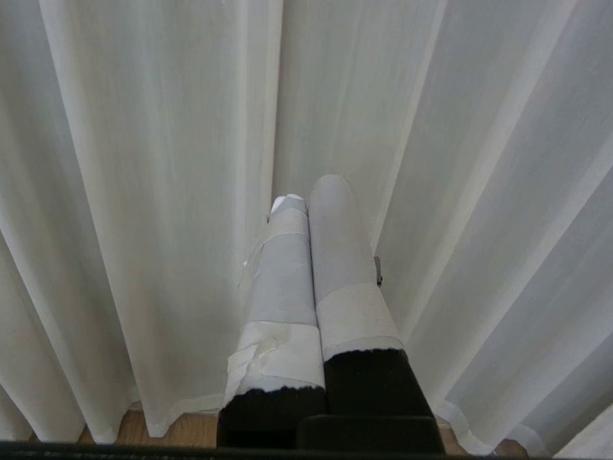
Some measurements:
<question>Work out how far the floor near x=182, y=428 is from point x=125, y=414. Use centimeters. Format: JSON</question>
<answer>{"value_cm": 15.1}</answer>
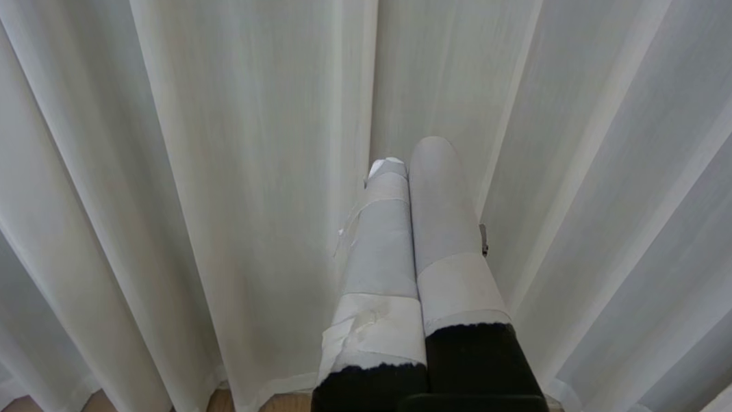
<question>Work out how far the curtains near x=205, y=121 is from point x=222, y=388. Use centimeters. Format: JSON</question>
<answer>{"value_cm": 75.8}</answer>
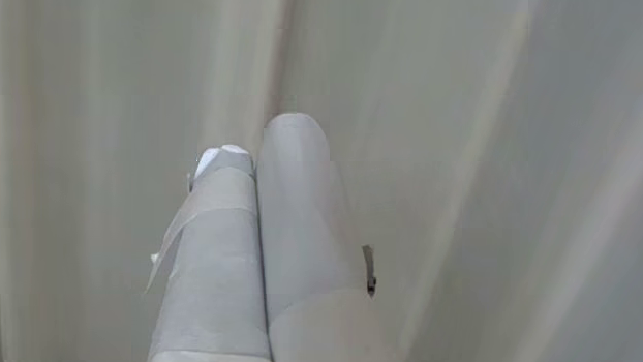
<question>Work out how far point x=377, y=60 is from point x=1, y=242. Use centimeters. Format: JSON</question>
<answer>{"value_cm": 37.6}</answer>
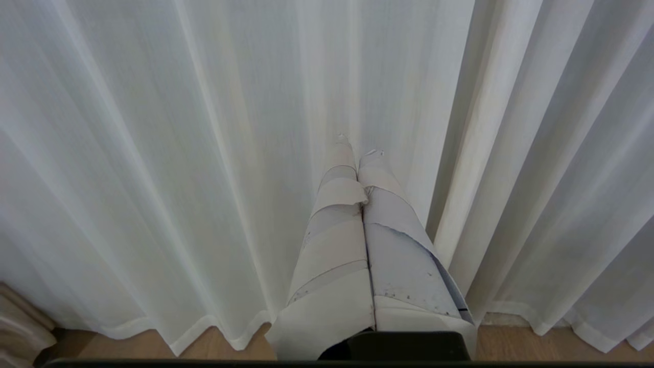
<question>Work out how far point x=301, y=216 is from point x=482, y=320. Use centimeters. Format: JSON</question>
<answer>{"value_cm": 70.1}</answer>
